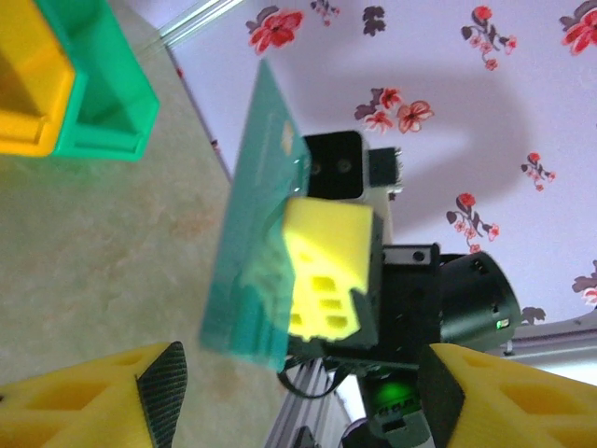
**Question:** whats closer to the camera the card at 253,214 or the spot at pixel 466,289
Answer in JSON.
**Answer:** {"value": "card at 253,214"}

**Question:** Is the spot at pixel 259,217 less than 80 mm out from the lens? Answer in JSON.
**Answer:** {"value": false}

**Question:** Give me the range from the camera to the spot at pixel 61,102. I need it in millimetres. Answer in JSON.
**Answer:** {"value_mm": 264}

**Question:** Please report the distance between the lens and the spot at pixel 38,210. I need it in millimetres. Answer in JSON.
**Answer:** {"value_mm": 282}

